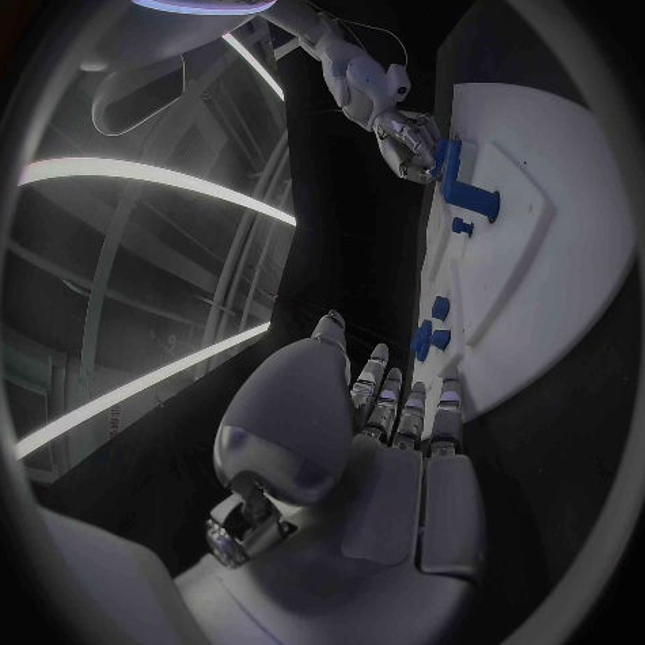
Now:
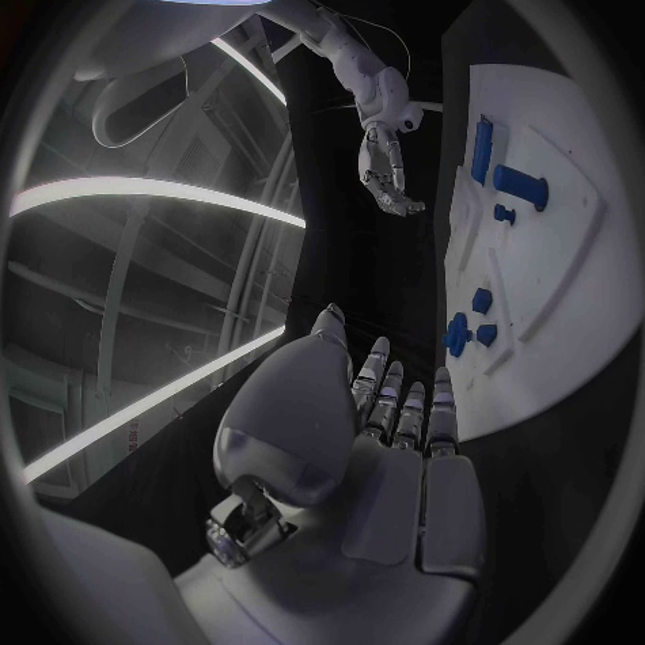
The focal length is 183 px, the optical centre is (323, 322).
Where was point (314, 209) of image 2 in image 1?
[305, 209]
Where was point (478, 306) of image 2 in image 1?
[437, 313]
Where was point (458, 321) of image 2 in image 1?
[424, 327]
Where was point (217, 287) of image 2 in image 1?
[205, 278]
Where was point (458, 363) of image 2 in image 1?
[423, 366]
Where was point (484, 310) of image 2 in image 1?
[442, 317]
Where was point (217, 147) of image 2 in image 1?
[214, 137]
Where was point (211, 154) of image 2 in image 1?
[207, 143]
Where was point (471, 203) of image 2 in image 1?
[442, 216]
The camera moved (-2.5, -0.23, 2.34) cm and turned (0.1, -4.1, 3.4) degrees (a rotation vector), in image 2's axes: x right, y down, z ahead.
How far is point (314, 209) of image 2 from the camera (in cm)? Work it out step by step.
Same point in image 1: (305, 209)
Lens distortion: too large to triangulate
Depth by eye ≈ 168.2 cm
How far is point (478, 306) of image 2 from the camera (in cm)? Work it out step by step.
Same point in image 1: (437, 313)
Lens distortion: too large to triangulate
Depth by eye ≈ 16.1 cm
